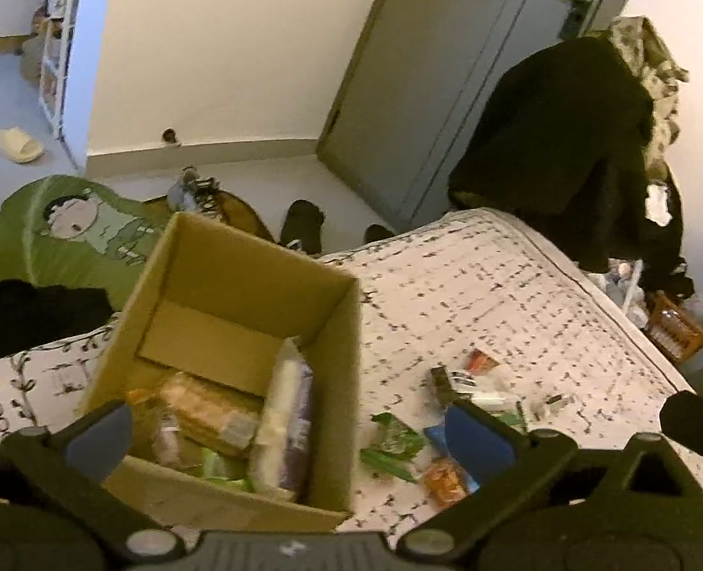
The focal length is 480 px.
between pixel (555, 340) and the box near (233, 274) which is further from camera Pixel (555, 340).
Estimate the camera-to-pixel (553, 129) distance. The depth is 71.8 centimeters.
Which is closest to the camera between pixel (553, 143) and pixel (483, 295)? Pixel (483, 295), it seems.
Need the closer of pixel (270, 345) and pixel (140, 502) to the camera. Pixel (140, 502) is nearer the lens.
